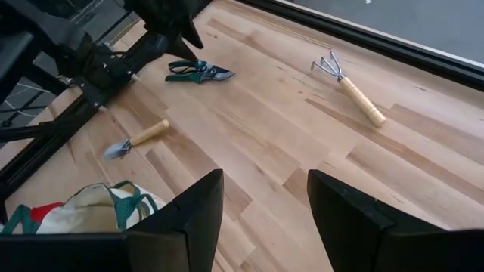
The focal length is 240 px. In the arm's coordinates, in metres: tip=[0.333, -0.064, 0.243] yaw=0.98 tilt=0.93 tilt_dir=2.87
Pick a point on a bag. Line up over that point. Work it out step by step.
Bag: pixel (104, 208)
Going straight down, the gripper lands at: (331, 238)
Gap right in the picture ~ -0.294 m
Gap up in the picture ~ 0.039 m
Picture right, in the arm's axes = (cos(yaw), sin(yaw)) = (cos(0.98), sin(0.98)) = (0.557, 0.830)
Picture up, in the arm's axes = (-sin(yaw), cos(yaw)) = (-0.830, 0.557)
Move = gap right * picture right + gap up * picture up = -0.294 * (0.557, 0.830) + 0.039 * (-0.830, 0.557) = (-0.196, -0.222) m
Target = tip + move = (0.333, -0.064) + (-0.196, -0.222) = (0.137, -0.286) m
Length of the move = sqrt((-0.196)**2 + (-0.222)**2) = 0.296 m
Lined up before the move (within 0.02 m)? 0.296 >= 0.02, so no
